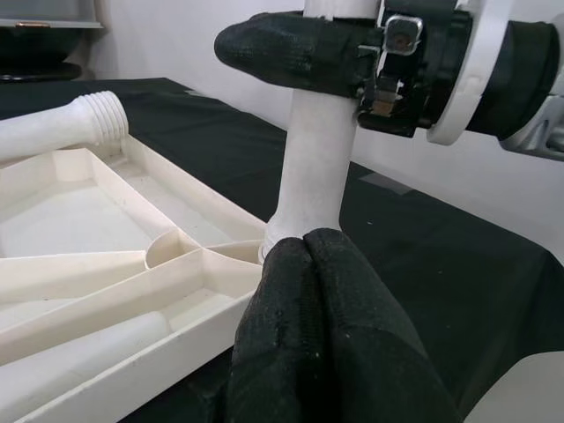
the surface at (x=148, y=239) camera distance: 28.0 centimeters
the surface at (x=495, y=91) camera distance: 14.0 centimeters
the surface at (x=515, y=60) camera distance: 13.6 centimeters
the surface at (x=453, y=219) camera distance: 38.2 centimeters
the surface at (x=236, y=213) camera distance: 29.3 centimeters
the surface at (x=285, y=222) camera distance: 20.4 centimeters
